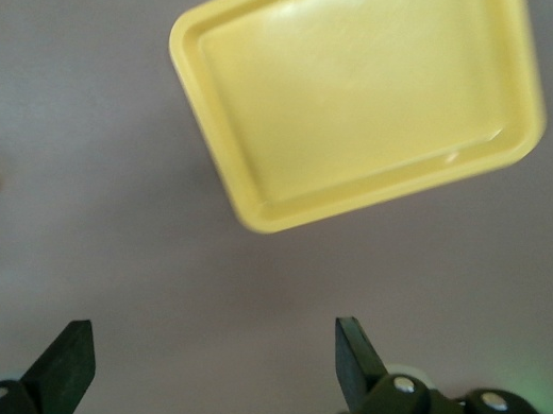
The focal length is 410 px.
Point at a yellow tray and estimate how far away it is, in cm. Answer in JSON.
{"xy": [361, 78], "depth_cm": 44.6}
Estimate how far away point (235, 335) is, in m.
0.589
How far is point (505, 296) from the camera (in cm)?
51.4
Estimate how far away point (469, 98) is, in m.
0.439
